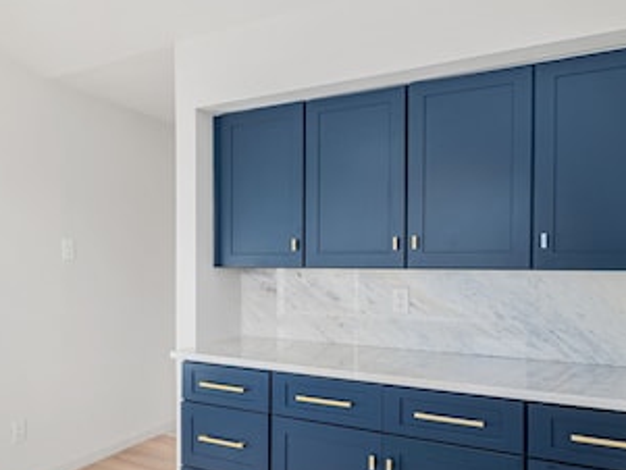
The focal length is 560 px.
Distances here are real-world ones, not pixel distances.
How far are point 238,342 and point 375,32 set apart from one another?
166 cm

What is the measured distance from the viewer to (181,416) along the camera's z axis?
2670 millimetres

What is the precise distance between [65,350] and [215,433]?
60.8 inches

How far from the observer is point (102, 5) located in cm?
283

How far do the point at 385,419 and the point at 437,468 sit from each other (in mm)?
263

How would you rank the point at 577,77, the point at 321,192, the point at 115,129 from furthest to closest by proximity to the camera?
the point at 115,129
the point at 321,192
the point at 577,77

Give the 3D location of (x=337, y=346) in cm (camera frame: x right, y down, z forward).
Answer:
(12, 59, 289)

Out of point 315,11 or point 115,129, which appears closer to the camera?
point 315,11

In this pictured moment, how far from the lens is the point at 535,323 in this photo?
2549mm

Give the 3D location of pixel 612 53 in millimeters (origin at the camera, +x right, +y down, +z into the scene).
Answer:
(1070, -637, 2252)

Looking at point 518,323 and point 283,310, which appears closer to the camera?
point 518,323

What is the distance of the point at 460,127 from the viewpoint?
8.08 feet

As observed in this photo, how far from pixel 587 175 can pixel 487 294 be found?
2.24 ft

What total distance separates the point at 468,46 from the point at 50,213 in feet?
8.58

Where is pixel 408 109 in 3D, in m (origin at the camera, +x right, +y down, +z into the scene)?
(0.40, -0.53, 2.57)

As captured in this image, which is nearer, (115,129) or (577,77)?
(577,77)

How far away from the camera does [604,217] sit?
219cm

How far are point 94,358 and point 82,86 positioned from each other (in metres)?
1.85

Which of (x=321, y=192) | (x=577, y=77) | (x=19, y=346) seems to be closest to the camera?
(x=577, y=77)

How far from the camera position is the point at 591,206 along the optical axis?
2.22 m

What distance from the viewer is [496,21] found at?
7.64ft

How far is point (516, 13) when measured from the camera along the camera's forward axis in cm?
230

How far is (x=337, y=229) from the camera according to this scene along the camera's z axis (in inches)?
105
